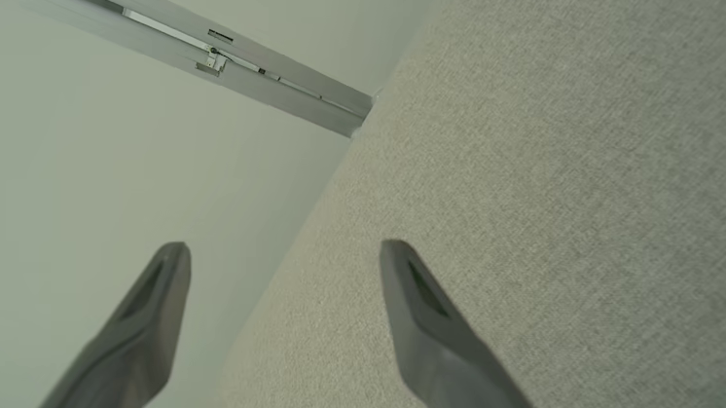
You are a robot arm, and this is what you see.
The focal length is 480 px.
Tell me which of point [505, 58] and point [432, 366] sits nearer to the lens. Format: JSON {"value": "point [432, 366]"}
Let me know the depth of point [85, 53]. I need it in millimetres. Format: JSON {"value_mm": 594}
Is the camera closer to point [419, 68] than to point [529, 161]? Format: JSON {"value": false}
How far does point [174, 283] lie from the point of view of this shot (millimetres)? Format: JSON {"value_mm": 88}
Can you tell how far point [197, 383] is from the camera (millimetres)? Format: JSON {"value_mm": 984}
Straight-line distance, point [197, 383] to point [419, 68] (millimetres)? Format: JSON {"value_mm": 883}
